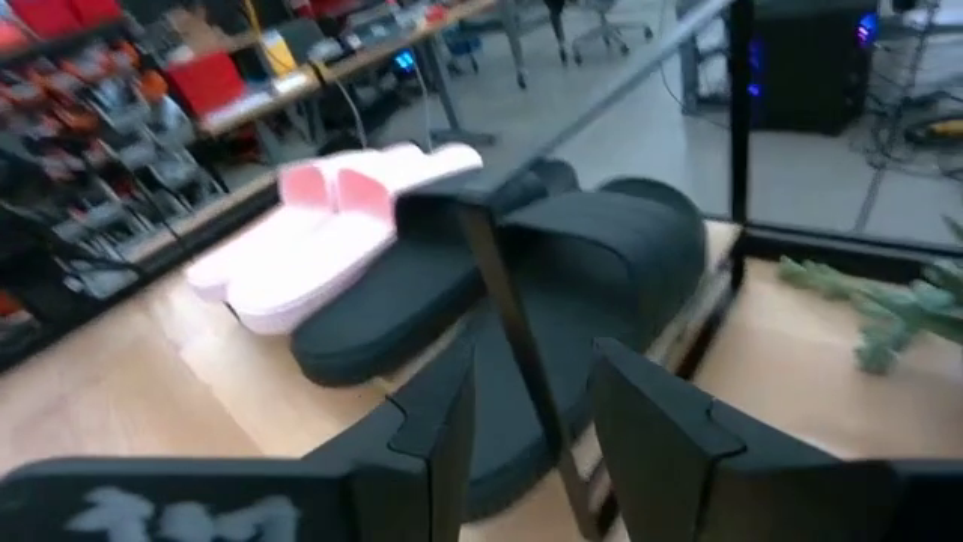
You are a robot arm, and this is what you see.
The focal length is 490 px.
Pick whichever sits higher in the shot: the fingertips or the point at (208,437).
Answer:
the fingertips
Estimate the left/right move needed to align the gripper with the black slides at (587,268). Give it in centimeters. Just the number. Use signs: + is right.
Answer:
4.3
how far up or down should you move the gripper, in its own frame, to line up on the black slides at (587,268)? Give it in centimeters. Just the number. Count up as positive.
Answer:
-3.0
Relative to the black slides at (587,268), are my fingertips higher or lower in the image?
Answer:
lower
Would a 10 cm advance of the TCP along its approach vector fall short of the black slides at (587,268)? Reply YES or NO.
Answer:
YES
